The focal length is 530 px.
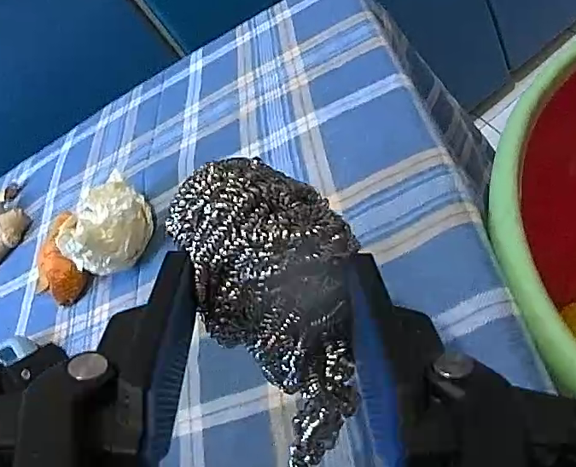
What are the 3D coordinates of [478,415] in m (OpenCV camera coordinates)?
(0.028, 0.028, 0.072)

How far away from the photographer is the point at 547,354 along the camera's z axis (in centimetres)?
17.6

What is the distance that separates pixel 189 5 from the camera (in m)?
0.62

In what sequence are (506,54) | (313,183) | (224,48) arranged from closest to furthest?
(313,183)
(224,48)
(506,54)

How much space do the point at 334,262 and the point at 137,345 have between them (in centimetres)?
4.6

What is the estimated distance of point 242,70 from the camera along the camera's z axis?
38.1 cm

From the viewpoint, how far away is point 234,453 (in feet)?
0.69

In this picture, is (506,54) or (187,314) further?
(506,54)

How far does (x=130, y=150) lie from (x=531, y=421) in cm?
37.4

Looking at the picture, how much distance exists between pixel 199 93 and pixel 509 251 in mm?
280

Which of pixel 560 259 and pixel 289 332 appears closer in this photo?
pixel 289 332

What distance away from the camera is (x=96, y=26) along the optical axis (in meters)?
0.60

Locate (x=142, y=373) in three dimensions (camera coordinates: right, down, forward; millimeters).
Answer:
(-23, 24, 82)

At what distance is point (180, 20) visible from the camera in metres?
0.63

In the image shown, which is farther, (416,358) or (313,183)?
(313,183)

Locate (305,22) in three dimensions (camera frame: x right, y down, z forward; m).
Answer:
(0.014, -0.160, 0.377)

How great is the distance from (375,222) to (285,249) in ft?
0.43

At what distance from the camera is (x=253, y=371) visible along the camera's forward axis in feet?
0.75

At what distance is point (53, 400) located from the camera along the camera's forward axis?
0.07 metres

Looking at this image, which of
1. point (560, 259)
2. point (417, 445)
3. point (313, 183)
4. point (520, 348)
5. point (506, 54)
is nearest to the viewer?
point (417, 445)

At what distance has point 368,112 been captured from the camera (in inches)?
11.12

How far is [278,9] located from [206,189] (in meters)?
0.34

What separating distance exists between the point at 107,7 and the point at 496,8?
637mm
